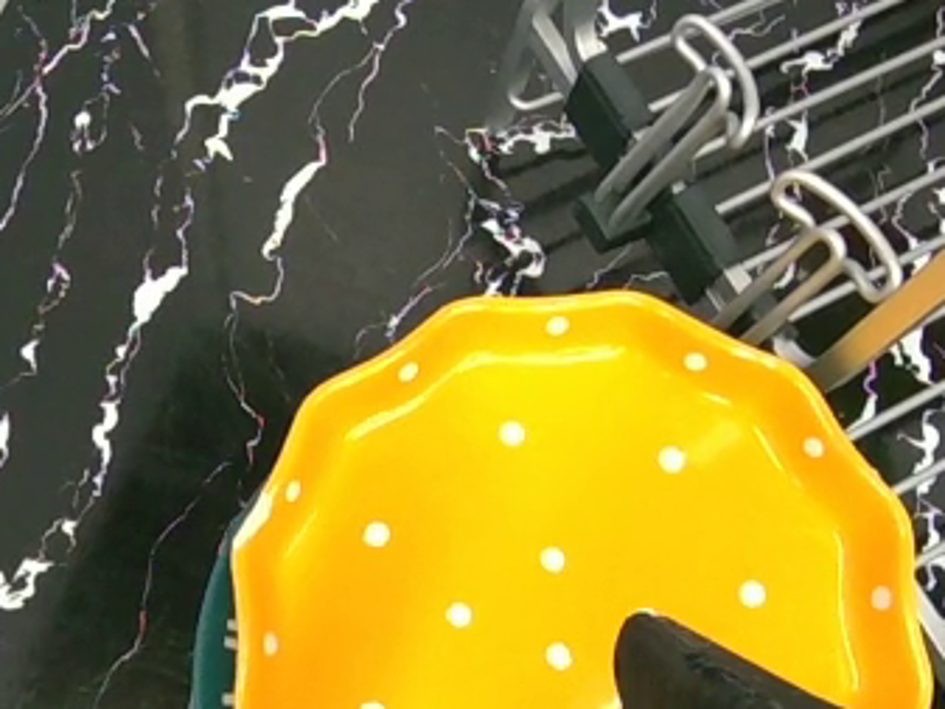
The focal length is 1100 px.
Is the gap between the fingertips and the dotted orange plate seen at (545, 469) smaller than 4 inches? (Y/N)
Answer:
N
